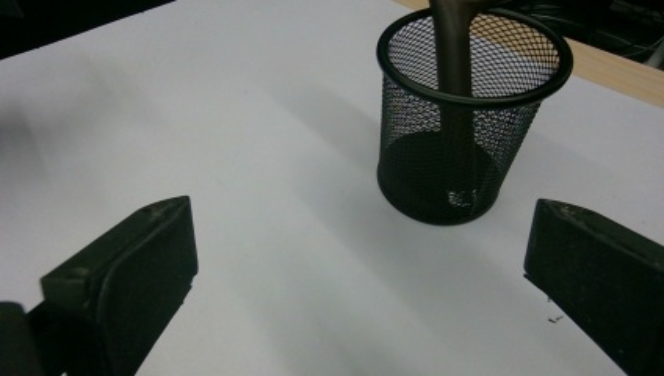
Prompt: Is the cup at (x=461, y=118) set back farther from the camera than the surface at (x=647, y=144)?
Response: no

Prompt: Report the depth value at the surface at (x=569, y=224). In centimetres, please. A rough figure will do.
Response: 8 centimetres

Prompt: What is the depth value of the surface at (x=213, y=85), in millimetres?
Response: 335 millimetres

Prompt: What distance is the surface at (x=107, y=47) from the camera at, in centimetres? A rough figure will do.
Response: 40 centimetres

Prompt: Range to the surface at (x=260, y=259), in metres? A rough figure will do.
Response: 0.21 metres

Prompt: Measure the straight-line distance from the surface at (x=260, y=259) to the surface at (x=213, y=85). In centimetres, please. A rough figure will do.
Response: 20 centimetres

